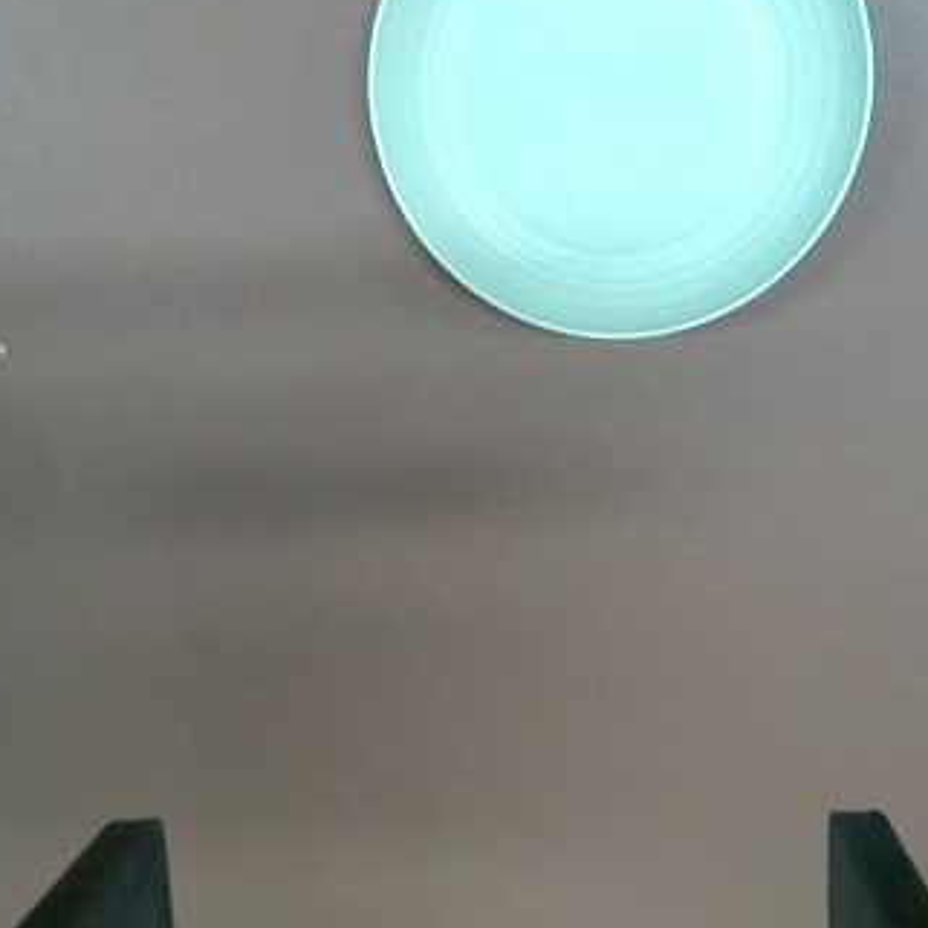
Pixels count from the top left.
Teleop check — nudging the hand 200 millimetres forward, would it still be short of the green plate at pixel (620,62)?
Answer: yes
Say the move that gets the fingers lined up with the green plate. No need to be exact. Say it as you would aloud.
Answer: thirty-six millimetres to the right and one hundred eighty-six millimetres up
